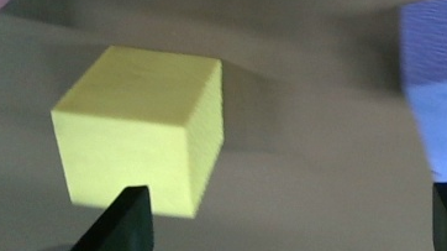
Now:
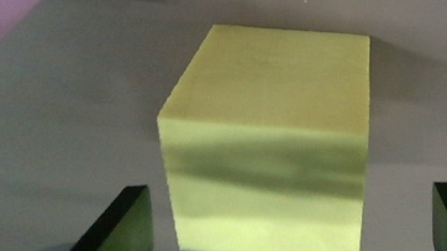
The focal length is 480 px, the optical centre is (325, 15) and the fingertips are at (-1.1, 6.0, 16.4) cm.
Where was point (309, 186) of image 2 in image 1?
[156, 161]
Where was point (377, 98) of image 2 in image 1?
[230, 104]
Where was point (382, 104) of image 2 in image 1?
[235, 108]
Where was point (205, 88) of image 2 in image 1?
[90, 92]
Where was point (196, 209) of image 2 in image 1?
[81, 175]
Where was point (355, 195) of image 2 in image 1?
[186, 169]
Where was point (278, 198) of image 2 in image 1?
[136, 169]
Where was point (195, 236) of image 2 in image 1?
[81, 194]
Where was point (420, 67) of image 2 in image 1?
[259, 83]
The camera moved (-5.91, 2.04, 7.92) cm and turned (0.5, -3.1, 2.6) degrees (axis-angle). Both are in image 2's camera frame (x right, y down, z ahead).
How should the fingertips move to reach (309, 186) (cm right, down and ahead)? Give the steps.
Same point in image 1: (156, 161)
Lens distortion: small
With the camera's turn undone = (156, 161) rotated by (-0.5, 3.1, -2.6) degrees = (191, 170)
Parallax in x = 191 - 309 = -118 px
Pixels from centre = 191 - 325 = -134 px
Depth = (focal length × move right - pixels from centre × move ahead) / parallax = (480 × (-5.91) - (-134) × 7.92) / (-118) = (-2836.8 - (-1061.28)) / (-118) = -1775.52 / (-118) = 15.0 cm
Right of the camera = (x - centre x) × depth / focal length = (309 - 325) × 15.0 / 480 = -0.5 cm
Down from the camera = (y - centre y) × depth / focal length = (186 - 15) × 15.0 / 480 = 5.3 cm
Offset = (right, down, depth) - fingertips = (-0.5, 5.3, 15.0) - (-1.1, 6.0, 16.4) = (0.6, -0.7, -1.4) cm
Between the fingers? yes
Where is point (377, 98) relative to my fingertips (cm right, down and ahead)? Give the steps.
Same point in image 1: (230, 104)
Lens distortion: small
With the camera's turn undone = (230, 104) rotated by (-0.5, 3.1, -2.6) degrees = (261, 111)
Parallax in x = 261 - 377 = -116 px
Pixels from centre = 261 - 325 = -64 px
Depth = (focal length × move right - pixels from centre × move ahead) / parallax = (480 × (-5.91) - (-64) × 7.92) / (-116) = (-2836.8 - (-506.88)) / (-116) = -2329.92 / (-116) = 20.1 cm
Right of the camera = (x - centre x) × depth / focal length = (377 - 325) × 20.1 / 480 = 2.2 cm
Down from the camera = (y - centre y) × depth / focal length = (98 - 15) × 20.1 / 480 = 3.5 cm
Offset = (right, down, depth) - fingertips = (2.2, 3.5, 20.1) - (-1.1, 6.0, 16.4) = (3.3, -2.5, 3.7) cm
Between the fingers? no
